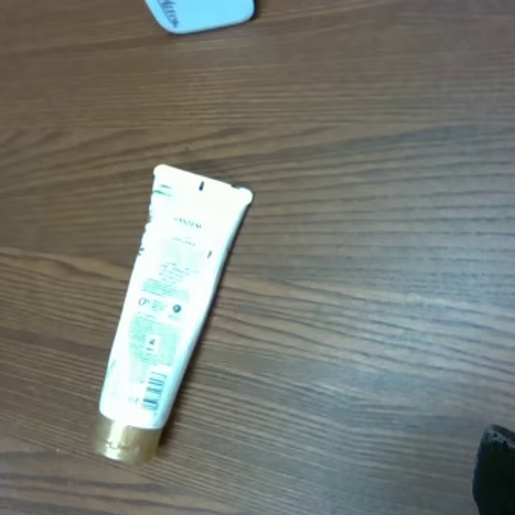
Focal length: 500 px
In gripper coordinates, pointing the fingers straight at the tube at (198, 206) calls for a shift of 1.1 in to the left and 1.5 in down.
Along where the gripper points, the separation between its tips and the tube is 11.4 in.
